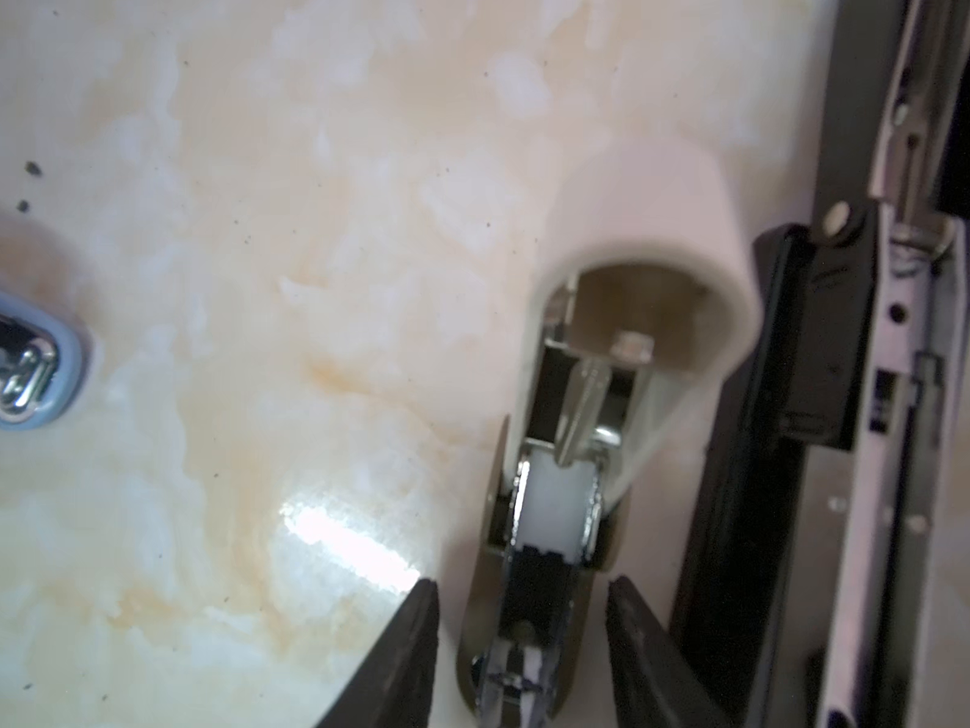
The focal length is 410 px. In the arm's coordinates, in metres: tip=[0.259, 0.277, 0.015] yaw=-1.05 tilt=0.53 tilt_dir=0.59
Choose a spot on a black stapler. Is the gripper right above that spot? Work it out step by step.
Black stapler: pixel (757, 444)
Going straight down, the gripper lands at: (516, 601)
Error right in the picture ≈ 0.052 m
Error up in the picture ≈ 0.035 m
Picture right, in the arm's axes = (cos(yaw), sin(yaw)) = (cos(-1.05), sin(-1.05)) = (0.498, -0.867)
Picture up, in the arm's axes = (-sin(yaw), cos(yaw)) = (0.867, 0.498)
Move = error right × picture right + error up × picture up = 0.052 × (0.498, -0.867) + 0.035 × (0.867, 0.498) = (0.056, -0.028) m
Goal = tip + move = (0.259, 0.277) + (0.056, -0.028) = (0.315, 0.249) m
Distance to move = √(0.056² + (-0.028)²) = 0.063 m
Lined up (within 0.02 m)? 0.063 ≥ 0.02, so no
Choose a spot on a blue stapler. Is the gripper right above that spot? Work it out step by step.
Blue stapler: pixel (65, 386)
Going straight down, the gripper lands at: (516, 601)
Error right in the picture ≈ -0.112 m
Error up in the picture ≈ 0.047 m
Picture right, in the arm's axes = (cos(yaw), sin(yaw)) = (cos(-1.05), sin(-1.05)) = (0.498, -0.867)
Picture up, in the arm's axes = (-sin(yaw), cos(yaw)) = (0.867, 0.498)
Move = error right × picture right + error up × picture up = -0.112 × (0.498, -0.867) + 0.047 × (0.867, 0.498) = (-0.015, 0.121) m
Goal = tip + move = (0.259, 0.277) + (-0.015, 0.121) = (0.244, 0.398) m
Distance to move = √((-0.015)² + 0.121²) = 0.122 m
Lined up (within 0.02 m)? 0.122 ≥ 0.02, so no
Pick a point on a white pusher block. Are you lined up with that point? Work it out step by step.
White pusher block: pixel (550, 501)
Going straight down, the gripper lands at: (516, 601)
Error right in the picture ≈ 0.007 m
Error up in the picture ≈ 0.026 m
Picture right, in the arm's axes = (cos(yaw), sin(yaw)) = (cos(-1.05), sin(-1.05)) = (0.498, -0.867)
Picture up, in the arm's axes = (-sin(yaw), cos(yaw)) = (0.867, 0.498)
Move = error right × picture right + error up × picture up = 0.007 × (0.498, -0.867) + 0.026 × (0.867, 0.498) = (0.026, 0.007) m
Goal = tip + move = (0.259, 0.277) + (0.026, 0.007) = (0.285, 0.284) m
Distance to move = √(0.026² + 0.007²) = 0.027 m
Lined up (within 0.02 m)? 0.027 ≥ 0.02, so no
